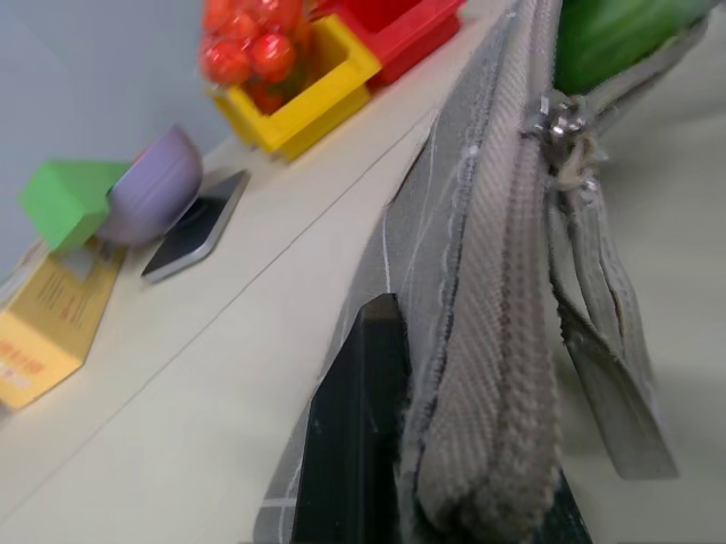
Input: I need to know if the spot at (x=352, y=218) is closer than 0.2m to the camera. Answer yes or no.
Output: No.
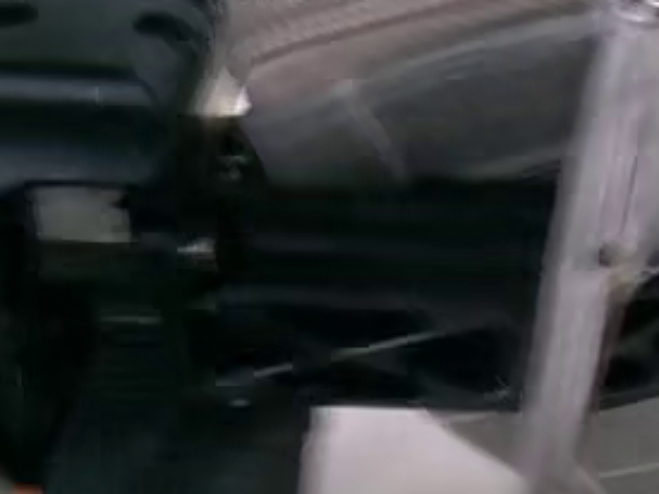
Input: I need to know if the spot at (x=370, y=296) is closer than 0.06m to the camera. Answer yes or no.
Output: No.
